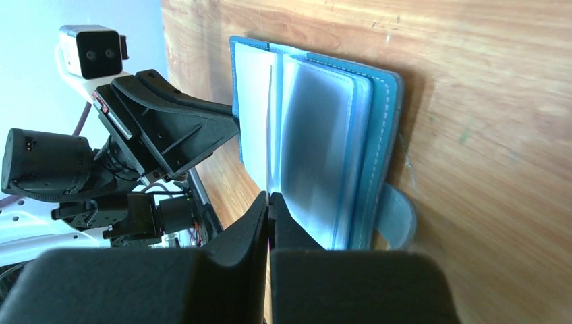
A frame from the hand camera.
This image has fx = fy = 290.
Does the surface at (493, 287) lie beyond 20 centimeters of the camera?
no
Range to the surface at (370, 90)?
roughly 10.2 centimeters
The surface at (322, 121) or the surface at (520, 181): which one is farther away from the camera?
the surface at (322, 121)
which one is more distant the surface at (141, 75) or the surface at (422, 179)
the surface at (141, 75)
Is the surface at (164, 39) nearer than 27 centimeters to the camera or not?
no
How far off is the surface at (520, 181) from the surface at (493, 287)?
roughly 3.3 centimeters
